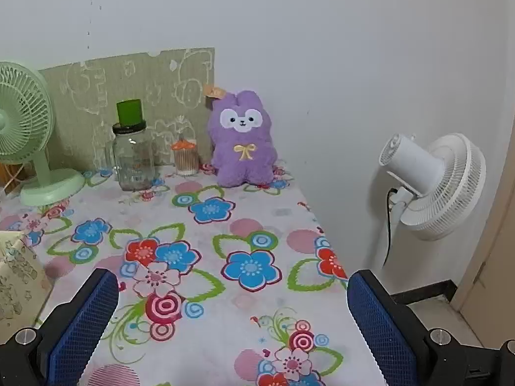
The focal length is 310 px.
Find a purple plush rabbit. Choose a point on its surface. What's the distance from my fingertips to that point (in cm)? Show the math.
Where the fingertips would meet: at (234, 272), depth ≈ 12.9 cm
Purple plush rabbit: at (242, 139), depth ≈ 61.8 cm
Forward = object depth - fingertip depth = 61.8 - 12.9 = 48.9 cm
Right of the fingertips ≈ 2.0 cm
Down from the fingertips ≈ -13.8 cm
Total distance = √(forward² + right² + down²) = √(48.9² + 2.0² + (-13.8)²) = 50.8 cm
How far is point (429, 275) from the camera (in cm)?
106.4
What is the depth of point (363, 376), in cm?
24.1
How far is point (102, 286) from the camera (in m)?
0.10
